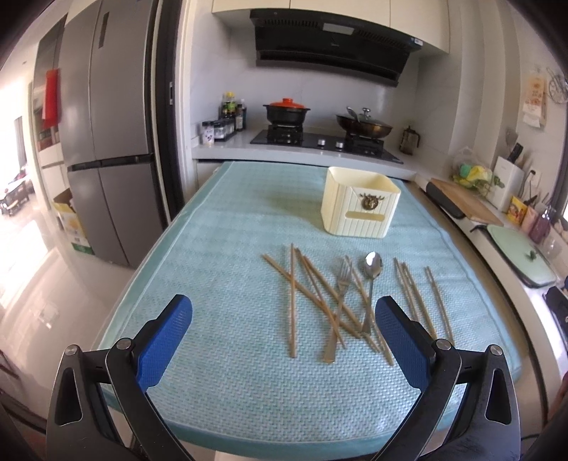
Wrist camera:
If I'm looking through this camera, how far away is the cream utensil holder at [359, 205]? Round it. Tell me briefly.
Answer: Its depth is about 17 inches.
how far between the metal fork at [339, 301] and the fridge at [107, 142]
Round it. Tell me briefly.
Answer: approx 47 inches
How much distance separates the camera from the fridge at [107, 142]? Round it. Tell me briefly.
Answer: Roughly 30 inches.
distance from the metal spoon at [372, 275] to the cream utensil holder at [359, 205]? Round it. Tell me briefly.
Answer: roughly 6 inches
